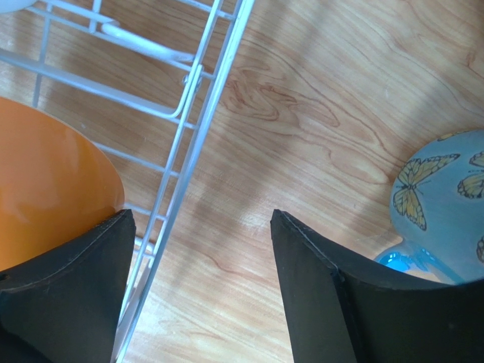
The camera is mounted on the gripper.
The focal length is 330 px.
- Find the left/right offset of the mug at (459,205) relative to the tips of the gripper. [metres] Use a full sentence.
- The lateral shift required before the jaws line up with the mug at (459,205) is 0.119 m right.
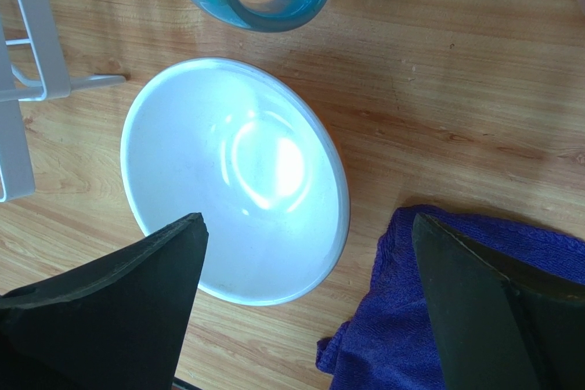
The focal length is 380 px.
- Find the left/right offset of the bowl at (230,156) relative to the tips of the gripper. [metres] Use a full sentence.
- The lateral shift required before the jaws line up with the bowl at (230,156) is 0.045 m left.
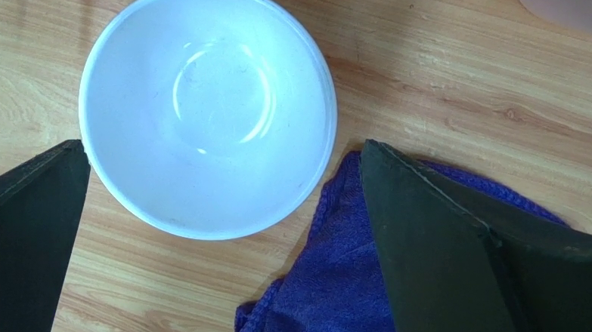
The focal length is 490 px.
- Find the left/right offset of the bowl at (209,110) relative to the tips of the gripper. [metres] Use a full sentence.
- The lateral shift required before the jaws line up with the bowl at (209,110) is 0.008 m left.
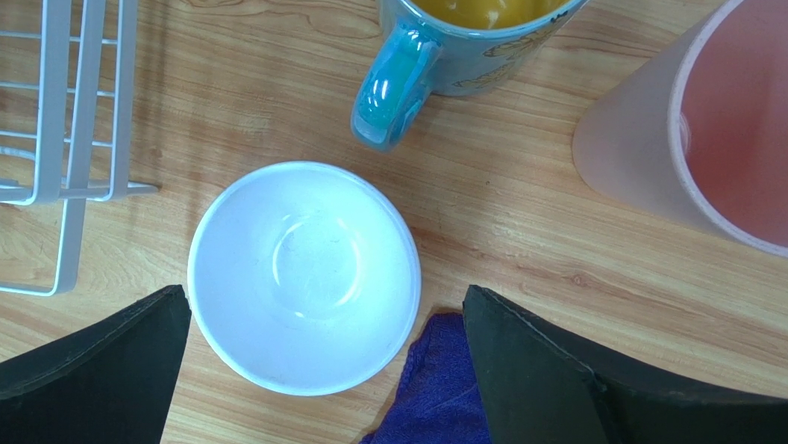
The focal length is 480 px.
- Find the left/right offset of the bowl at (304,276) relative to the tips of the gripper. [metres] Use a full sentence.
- The lateral shift required before the jaws line up with the bowl at (304,276) is 0.013 m left.
